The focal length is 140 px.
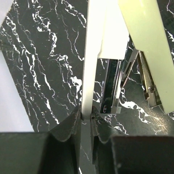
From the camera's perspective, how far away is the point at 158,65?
0.315 feet

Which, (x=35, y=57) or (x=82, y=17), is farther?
(x=35, y=57)

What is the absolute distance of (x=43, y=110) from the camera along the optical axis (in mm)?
433

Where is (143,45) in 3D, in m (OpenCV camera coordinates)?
(0.036, -0.027, 0.090)

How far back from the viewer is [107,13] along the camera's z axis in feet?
0.277

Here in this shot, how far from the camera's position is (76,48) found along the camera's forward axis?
358 millimetres

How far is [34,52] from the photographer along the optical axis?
1.474ft

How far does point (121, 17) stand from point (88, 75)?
42 millimetres

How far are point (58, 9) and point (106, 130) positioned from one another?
1.314 ft

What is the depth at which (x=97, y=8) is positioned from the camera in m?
0.082

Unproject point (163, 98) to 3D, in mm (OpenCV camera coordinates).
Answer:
(59, 9, 109)

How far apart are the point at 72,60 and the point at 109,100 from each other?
265 mm

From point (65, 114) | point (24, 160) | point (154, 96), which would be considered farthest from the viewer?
point (65, 114)

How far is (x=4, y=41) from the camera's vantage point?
0.556 metres

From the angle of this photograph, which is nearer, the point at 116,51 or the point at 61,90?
the point at 116,51

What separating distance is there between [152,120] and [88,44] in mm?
228

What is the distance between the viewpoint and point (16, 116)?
48.7 cm
